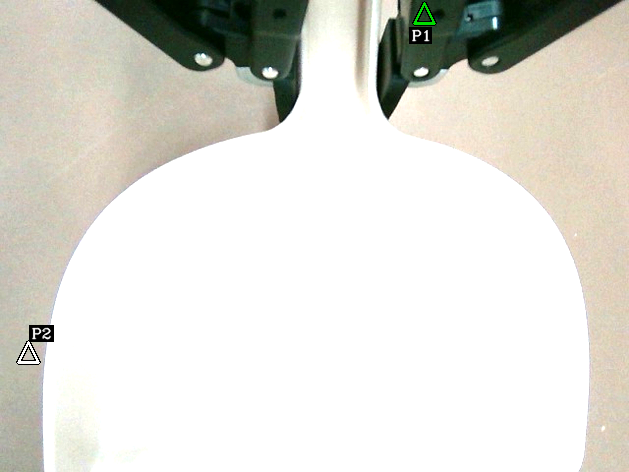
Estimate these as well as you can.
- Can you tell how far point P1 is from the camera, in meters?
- about 0.085m
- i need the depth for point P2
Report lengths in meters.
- about 0.189m
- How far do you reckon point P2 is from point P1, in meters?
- about 0.225m
